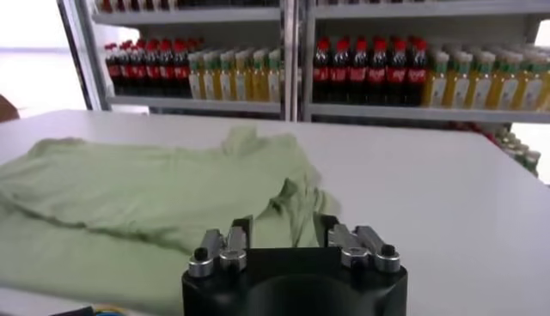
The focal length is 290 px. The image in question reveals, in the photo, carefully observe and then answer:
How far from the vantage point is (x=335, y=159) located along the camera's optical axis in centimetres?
53.8

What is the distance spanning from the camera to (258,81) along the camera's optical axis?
1.196 metres

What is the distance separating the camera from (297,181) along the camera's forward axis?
44.5 cm

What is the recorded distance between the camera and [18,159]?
553 mm

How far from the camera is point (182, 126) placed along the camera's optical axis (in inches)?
28.16

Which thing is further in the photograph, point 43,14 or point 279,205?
point 43,14

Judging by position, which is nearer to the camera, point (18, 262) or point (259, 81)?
point (18, 262)

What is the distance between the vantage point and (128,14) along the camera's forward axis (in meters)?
1.218

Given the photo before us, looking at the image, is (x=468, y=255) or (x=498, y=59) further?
(x=498, y=59)

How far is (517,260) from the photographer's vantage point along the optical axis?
30.4 cm

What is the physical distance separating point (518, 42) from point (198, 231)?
1.528 metres

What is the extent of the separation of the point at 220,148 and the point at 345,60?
726mm

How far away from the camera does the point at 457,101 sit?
40.94 inches

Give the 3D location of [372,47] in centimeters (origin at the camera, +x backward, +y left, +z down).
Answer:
(-108.3, -36.0, -43.4)

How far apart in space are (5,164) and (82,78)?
920 millimetres

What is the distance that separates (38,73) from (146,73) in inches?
65.45

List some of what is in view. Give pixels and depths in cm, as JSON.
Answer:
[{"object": "shirt", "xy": [145, 189], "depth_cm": 43.9}]

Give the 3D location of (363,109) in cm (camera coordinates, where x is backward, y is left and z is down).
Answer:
(-111.3, -33.5, -20.3)
